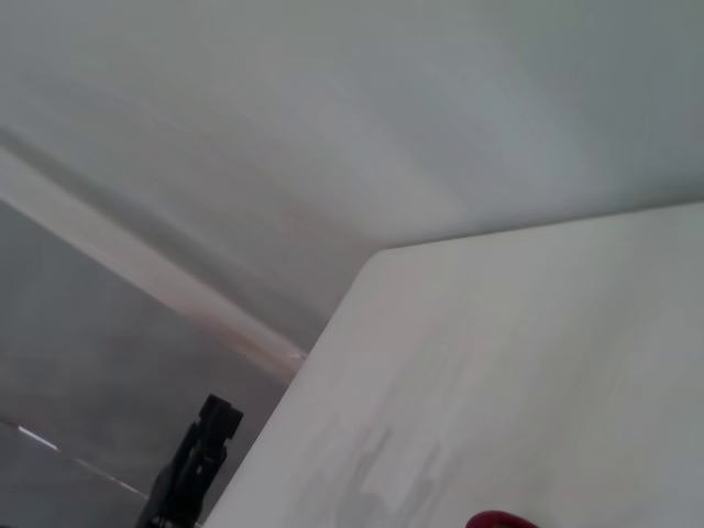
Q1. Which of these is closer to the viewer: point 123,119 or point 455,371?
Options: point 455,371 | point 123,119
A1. point 455,371

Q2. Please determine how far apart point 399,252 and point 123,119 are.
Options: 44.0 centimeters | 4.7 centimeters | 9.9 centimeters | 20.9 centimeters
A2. 44.0 centimeters

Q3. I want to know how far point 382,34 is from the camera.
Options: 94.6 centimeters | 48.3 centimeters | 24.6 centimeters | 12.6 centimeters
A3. 48.3 centimeters

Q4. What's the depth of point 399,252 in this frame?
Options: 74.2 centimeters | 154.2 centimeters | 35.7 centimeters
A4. 74.2 centimeters

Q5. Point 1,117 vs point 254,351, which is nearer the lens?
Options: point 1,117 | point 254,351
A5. point 1,117

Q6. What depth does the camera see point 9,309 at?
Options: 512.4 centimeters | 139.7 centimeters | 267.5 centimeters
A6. 139.7 centimeters

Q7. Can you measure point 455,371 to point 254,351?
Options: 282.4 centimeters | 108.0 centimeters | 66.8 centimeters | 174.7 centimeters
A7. 108.0 centimeters

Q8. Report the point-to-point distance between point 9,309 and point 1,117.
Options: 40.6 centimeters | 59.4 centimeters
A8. 40.6 centimeters

